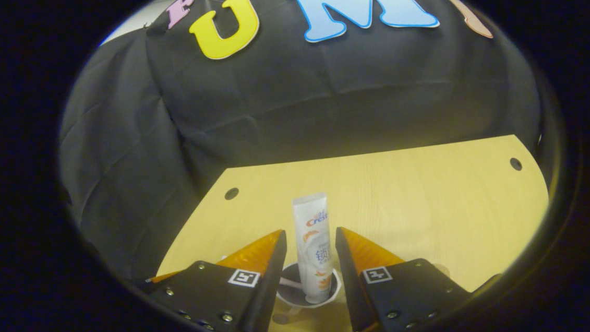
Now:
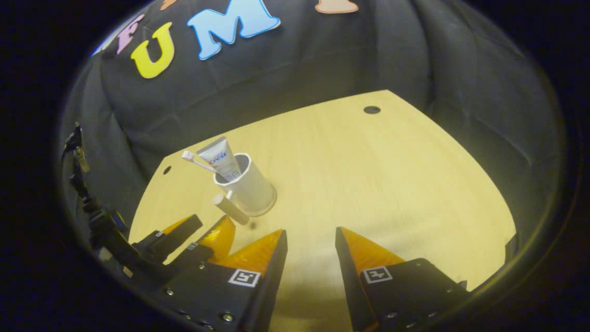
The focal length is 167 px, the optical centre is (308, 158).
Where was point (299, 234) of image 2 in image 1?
out of view
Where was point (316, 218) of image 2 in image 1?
out of view
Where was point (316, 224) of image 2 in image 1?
out of view
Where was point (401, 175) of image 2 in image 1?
out of view
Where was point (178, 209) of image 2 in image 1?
hidden
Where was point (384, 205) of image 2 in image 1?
out of view
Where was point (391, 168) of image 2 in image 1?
out of view
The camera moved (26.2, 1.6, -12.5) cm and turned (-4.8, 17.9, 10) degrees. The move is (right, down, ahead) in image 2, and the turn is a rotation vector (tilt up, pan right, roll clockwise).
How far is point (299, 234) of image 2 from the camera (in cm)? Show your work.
In image 1: out of view, so can't triangulate
Depth by eye ≈ 23.5 cm
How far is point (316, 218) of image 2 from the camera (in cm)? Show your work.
In image 1: out of view, so can't triangulate
Depth by eye ≈ 24.9 cm
